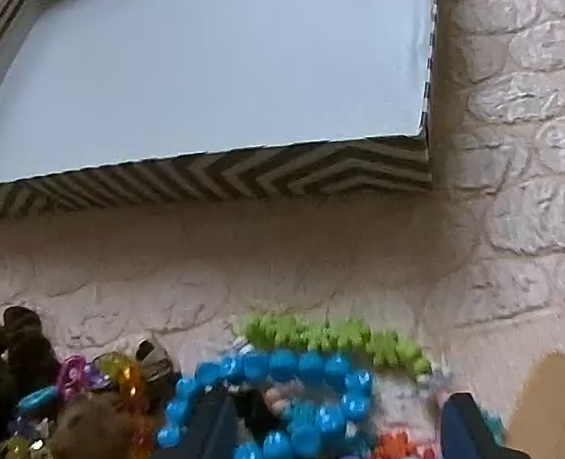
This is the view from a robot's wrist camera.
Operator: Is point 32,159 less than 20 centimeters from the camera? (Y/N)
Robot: N
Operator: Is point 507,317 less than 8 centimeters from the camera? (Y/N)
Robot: N
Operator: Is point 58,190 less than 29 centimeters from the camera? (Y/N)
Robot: Y
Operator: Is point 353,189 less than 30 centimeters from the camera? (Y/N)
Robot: Y
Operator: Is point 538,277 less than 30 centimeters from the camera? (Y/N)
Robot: Y
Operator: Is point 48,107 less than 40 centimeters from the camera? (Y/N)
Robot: Y
